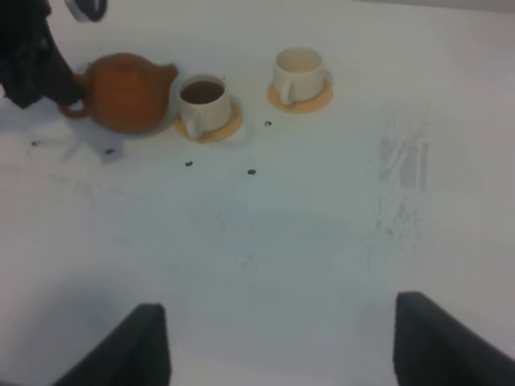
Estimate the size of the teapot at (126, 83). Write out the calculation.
Physical size ≈ 8.0 cm
Edge pixels: (115, 130), (134, 54)
Size in the image = √((134 - 115)² + (130 - 54)²) = 78 px
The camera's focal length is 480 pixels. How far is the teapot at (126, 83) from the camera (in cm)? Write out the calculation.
Depth = focal length · physical size / size in the image = 480 · 8.0 / 78 = 49.2 cm
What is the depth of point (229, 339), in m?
0.37
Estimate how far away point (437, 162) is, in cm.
47.2
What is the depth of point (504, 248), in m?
0.40
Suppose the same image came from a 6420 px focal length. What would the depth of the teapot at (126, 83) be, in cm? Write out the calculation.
Depth = focal length · physical size / size in the image = 6420 · 8.0 / 78 = 658.5 cm
